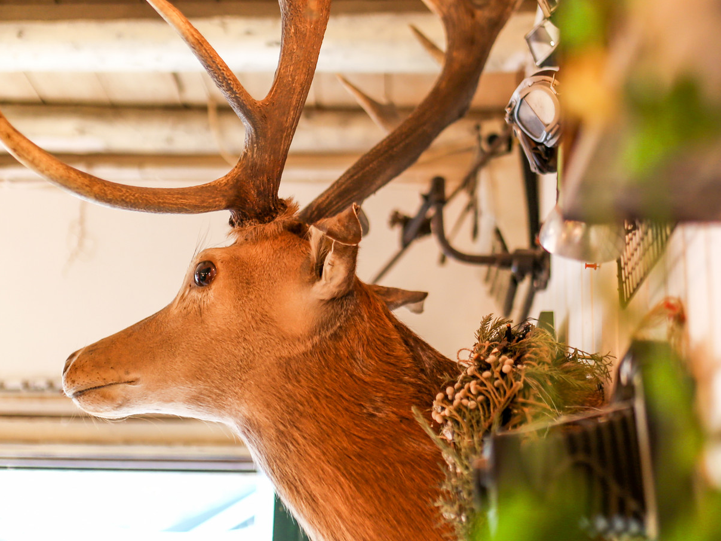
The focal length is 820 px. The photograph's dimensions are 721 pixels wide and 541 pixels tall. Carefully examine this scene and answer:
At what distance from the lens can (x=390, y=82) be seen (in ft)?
9.52

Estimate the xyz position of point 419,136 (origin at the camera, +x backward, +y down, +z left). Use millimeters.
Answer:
(-1609, -264, -117)

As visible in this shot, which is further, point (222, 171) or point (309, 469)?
point (222, 171)

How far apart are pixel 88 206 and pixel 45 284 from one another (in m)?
0.35

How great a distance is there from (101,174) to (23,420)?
1.01m

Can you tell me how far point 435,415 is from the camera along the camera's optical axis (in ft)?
3.44

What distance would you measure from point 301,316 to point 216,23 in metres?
1.42

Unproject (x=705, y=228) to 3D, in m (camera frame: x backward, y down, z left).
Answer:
(-0.81, -0.04, -0.34)

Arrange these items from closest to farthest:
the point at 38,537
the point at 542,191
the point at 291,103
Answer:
1. the point at 291,103
2. the point at 542,191
3. the point at 38,537

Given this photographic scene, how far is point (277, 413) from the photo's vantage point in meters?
1.25

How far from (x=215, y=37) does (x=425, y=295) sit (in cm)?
128

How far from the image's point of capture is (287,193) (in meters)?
3.26

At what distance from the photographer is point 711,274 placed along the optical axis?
2.58ft

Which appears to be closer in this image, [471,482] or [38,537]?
[471,482]

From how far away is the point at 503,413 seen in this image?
97cm

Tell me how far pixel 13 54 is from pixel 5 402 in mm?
1324

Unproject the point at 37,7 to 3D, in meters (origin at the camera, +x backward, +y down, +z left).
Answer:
(-2.54, -0.81, 0.99)

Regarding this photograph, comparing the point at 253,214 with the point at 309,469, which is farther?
the point at 253,214

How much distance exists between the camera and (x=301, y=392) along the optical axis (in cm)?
125

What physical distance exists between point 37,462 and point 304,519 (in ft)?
7.48

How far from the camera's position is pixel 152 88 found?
303cm

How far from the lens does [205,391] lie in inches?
50.6

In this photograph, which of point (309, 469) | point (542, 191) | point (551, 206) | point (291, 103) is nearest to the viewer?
point (309, 469)
